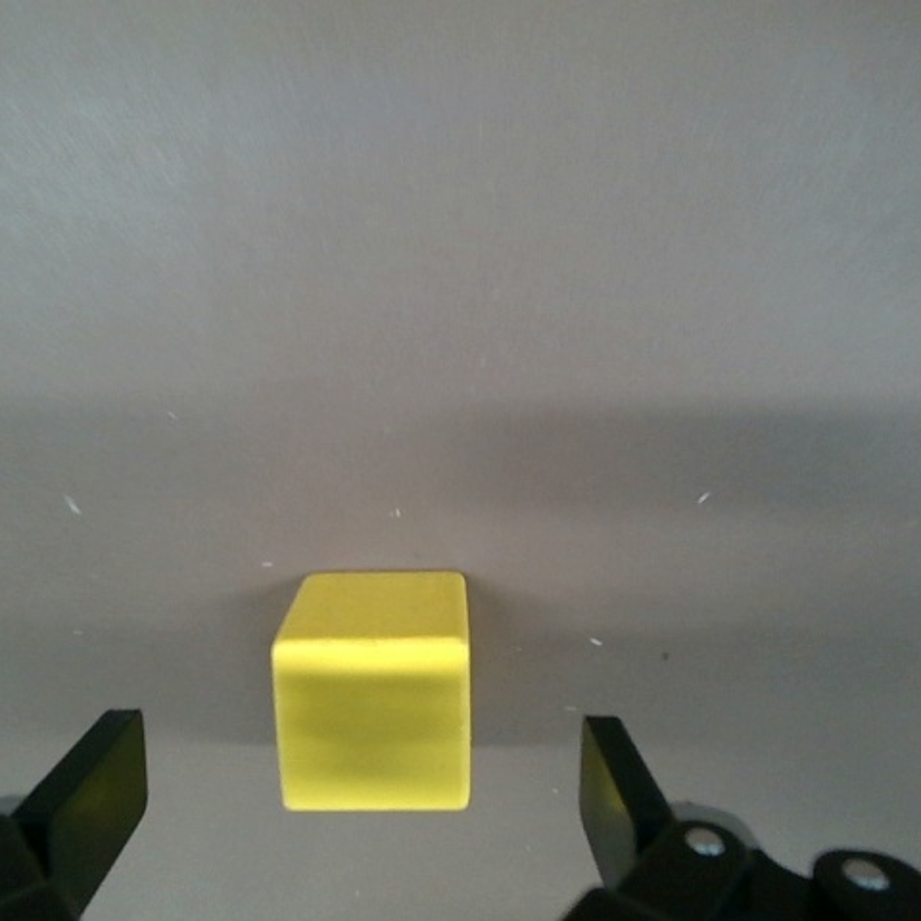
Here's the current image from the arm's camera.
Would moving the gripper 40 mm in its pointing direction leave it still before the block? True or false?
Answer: false
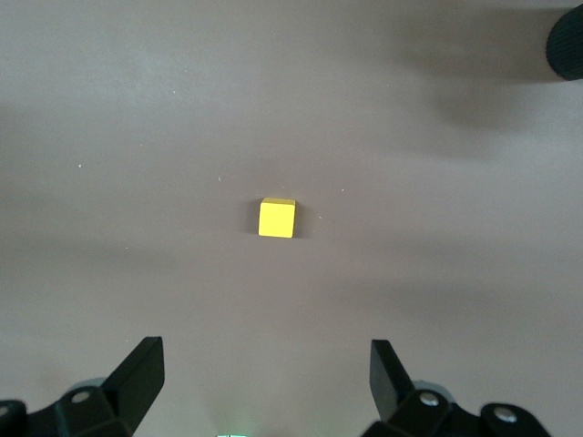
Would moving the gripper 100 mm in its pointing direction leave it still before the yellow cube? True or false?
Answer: true
